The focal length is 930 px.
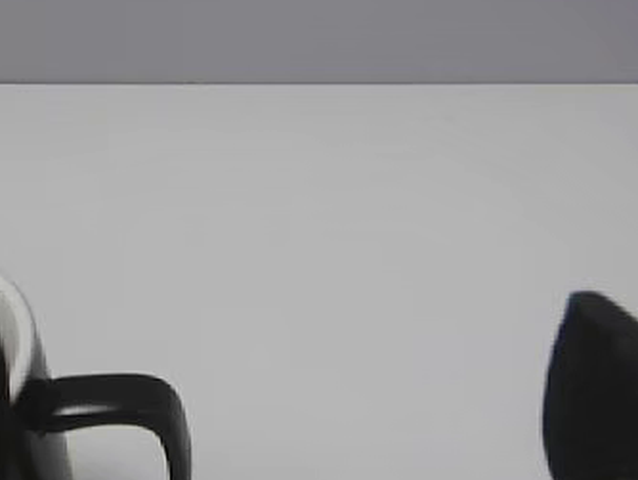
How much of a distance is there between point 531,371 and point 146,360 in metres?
0.131

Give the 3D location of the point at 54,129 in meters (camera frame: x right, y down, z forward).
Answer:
(-0.123, -0.051, 0.431)

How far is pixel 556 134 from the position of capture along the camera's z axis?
45.3cm

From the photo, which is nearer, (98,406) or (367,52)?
(98,406)

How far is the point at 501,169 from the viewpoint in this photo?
16.76 inches

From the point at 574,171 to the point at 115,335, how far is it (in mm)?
221

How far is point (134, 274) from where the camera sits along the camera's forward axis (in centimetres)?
35.2

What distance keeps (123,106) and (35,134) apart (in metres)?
0.047

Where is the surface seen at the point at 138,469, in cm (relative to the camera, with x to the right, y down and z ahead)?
(-5.4, 6.8, 28.2)

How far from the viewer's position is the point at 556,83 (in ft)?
1.626

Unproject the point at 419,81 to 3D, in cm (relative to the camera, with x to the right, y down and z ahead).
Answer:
(5.3, -8.3, 48.7)

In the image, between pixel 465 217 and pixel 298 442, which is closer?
pixel 298 442

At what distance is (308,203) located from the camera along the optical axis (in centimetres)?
39.5

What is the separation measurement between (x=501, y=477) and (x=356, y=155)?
0.180m

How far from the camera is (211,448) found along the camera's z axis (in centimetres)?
29.1

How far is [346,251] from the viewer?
371mm

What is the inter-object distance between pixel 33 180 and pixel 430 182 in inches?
6.77

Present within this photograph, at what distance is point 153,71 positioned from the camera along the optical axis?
0.470 metres

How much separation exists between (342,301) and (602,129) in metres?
0.187

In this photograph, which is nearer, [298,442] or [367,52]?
[298,442]

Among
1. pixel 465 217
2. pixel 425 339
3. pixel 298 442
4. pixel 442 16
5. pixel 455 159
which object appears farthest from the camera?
pixel 442 16

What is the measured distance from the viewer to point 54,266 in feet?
1.156

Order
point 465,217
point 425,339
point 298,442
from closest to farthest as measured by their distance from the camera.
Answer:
point 298,442
point 425,339
point 465,217
